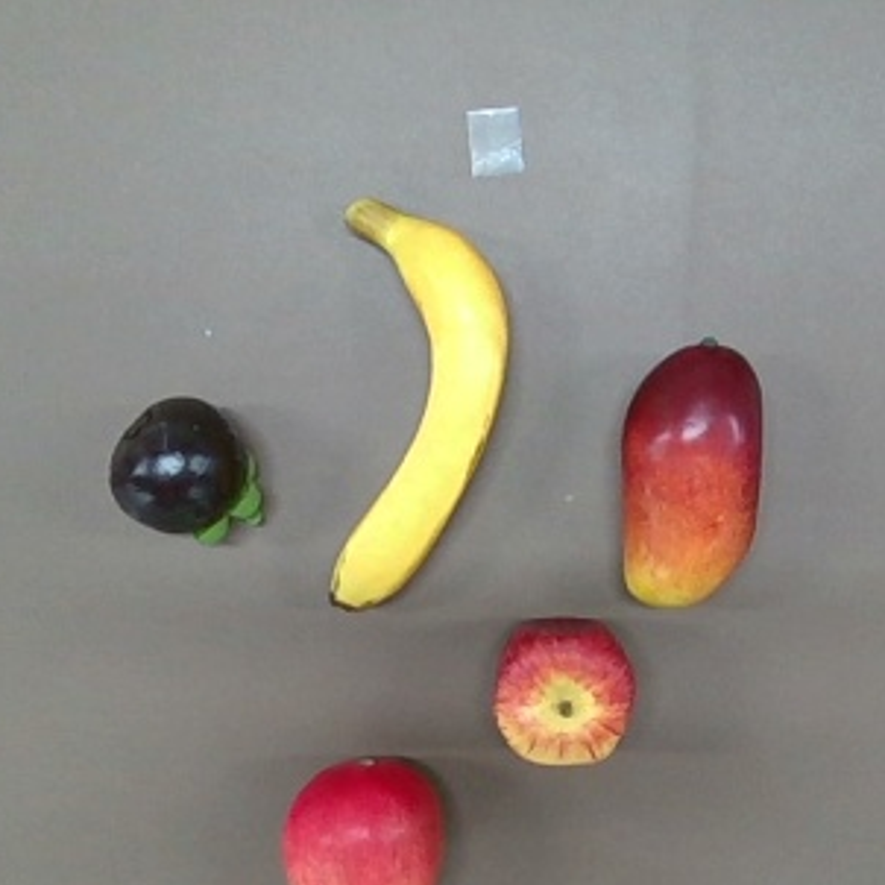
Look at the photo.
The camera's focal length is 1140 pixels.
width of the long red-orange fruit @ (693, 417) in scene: 6.0 cm
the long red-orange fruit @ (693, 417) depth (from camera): 48.9 cm
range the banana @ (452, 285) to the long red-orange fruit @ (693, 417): 12.2 cm
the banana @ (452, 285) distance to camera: 50.8 cm
